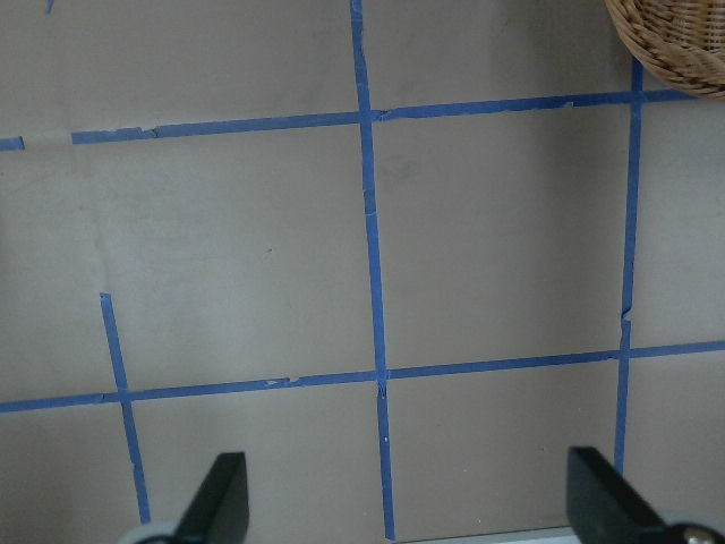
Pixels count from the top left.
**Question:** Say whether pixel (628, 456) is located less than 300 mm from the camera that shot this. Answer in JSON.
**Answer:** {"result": false}

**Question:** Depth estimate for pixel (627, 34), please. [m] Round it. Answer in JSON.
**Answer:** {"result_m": 0.38}

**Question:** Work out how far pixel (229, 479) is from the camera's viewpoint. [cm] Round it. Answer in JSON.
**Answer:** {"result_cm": 13}

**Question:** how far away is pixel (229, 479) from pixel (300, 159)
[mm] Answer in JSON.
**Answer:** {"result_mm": 362}

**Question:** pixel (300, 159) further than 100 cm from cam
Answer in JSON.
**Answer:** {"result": false}

